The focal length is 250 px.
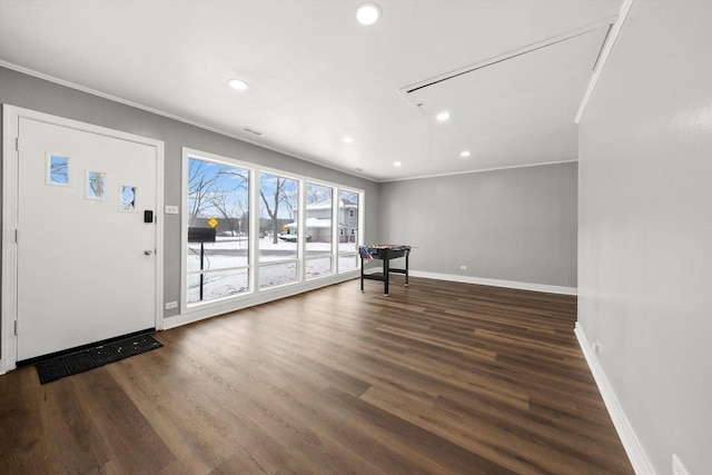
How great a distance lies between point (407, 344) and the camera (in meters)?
2.87

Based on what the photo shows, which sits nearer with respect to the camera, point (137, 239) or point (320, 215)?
point (137, 239)

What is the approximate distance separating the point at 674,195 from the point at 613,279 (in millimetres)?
1018

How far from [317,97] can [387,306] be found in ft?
10.6

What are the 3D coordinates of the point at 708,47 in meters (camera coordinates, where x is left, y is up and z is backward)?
(-1.22, 0.66, -0.89)

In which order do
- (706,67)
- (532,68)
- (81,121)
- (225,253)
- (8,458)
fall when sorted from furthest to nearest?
1. (225,253)
2. (81,121)
3. (532,68)
4. (8,458)
5. (706,67)

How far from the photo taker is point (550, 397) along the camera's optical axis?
195 cm

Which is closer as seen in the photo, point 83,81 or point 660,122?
point 660,122

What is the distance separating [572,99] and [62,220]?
5428mm

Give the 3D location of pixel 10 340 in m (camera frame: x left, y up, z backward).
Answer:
(3.11, -0.93, -2.29)

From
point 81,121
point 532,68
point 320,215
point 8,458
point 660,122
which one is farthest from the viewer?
point 320,215

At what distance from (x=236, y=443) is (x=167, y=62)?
300 centimetres

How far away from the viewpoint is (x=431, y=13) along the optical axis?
166cm

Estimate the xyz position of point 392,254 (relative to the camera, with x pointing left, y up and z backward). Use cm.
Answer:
(-77, -35, -541)

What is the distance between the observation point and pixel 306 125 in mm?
3520

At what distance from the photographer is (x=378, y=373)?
2293 millimetres

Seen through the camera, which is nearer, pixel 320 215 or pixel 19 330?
pixel 19 330

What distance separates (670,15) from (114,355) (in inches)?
183

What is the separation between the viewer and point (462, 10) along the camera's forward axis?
1.63 meters

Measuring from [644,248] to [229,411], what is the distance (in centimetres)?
273

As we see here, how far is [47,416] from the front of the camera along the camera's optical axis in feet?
5.73

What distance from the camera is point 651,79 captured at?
1.30 meters

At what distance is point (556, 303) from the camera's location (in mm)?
4543
